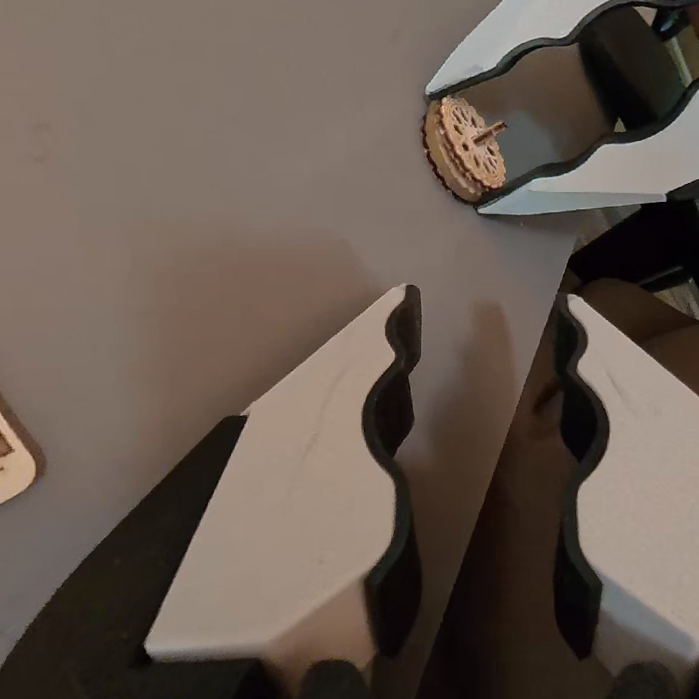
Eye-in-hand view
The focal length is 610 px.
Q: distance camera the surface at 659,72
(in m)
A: Its depth is about 0.356 m.
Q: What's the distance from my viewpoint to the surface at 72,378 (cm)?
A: About 11.7 cm.
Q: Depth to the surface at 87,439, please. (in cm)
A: About 11.6 cm.
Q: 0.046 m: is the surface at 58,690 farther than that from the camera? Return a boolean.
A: true
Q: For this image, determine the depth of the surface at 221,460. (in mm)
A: The surface at 221,460 sits about 93 mm away.
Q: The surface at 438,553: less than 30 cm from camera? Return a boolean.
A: true
